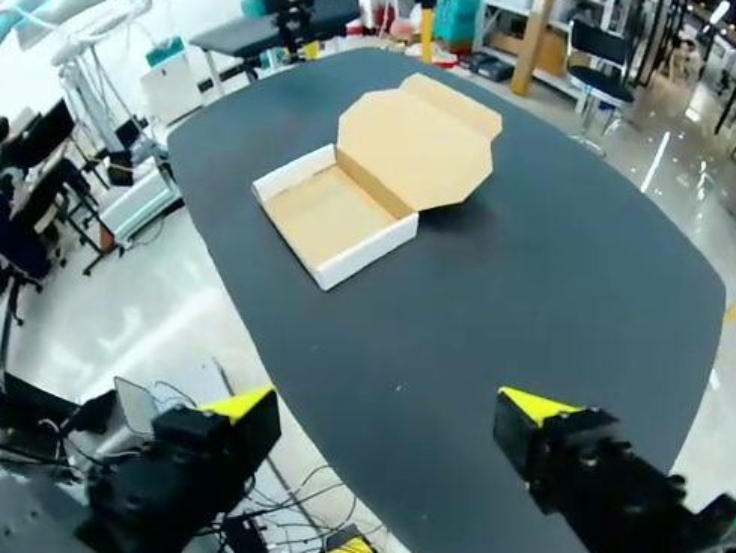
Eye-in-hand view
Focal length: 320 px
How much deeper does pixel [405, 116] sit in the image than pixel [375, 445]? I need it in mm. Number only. 139
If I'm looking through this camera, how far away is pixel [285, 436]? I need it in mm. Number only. 915
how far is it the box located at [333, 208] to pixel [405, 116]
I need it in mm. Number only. 174
